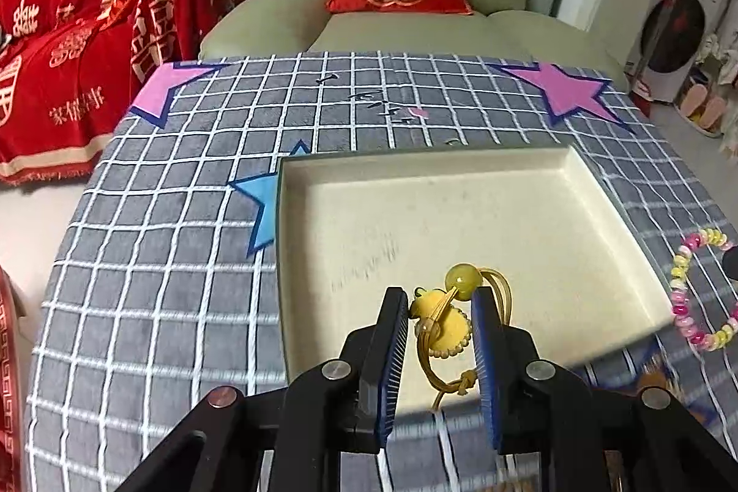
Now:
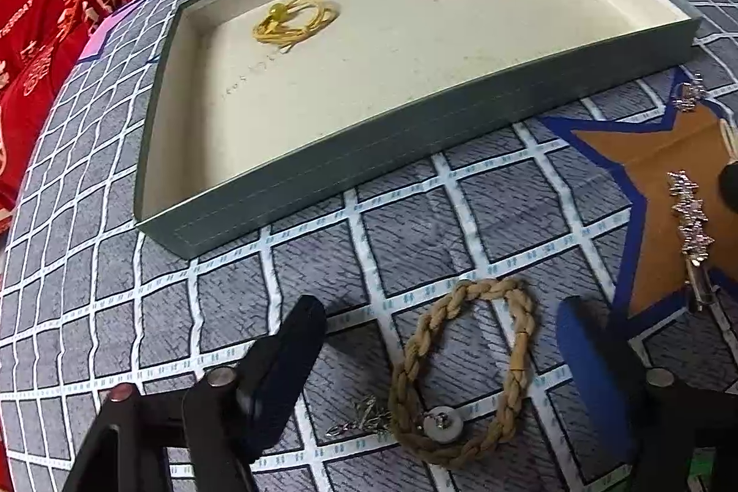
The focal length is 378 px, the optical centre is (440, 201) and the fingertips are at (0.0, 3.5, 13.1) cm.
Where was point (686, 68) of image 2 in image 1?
[659, 338]
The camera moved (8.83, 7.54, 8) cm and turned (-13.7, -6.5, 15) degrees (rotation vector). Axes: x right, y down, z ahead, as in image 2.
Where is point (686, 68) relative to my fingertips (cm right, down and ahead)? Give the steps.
Match in image 1: (659, 338)
Lens distortion: too large to triangulate
Depth ~ 18.0 cm
Right of the camera ~ 14.7 cm
Down from the camera ~ -7.9 cm
Offset = (right, down, depth) - fingertips = (14.7, -7.9, 18.0) - (0.0, 3.5, 13.1) = (14.7, -11.4, 4.9) cm
Between the fingers? no
